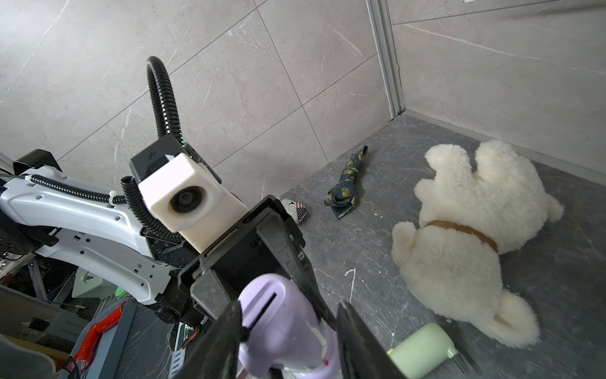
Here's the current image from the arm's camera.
Distance the end effector must still advance to draw level with the white plush toy seen at (x=489, y=208) (inches)? Format: JSON
=> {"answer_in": 7.0}
What left-right shift would put the TCP in line with the white plush toy seen at (x=489, y=208) (inches)? Format: JSON Positive means right.
=> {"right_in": 10.1}
